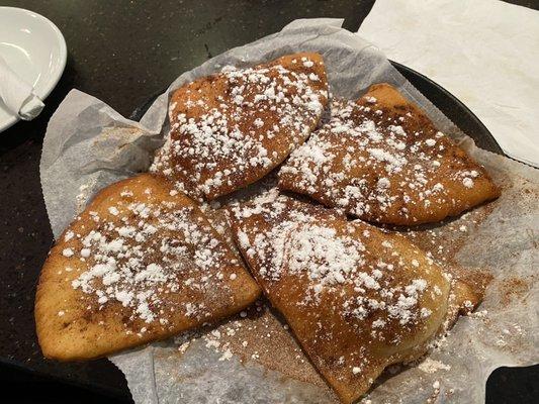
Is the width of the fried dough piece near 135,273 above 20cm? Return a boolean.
False
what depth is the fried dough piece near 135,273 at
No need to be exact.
15in.
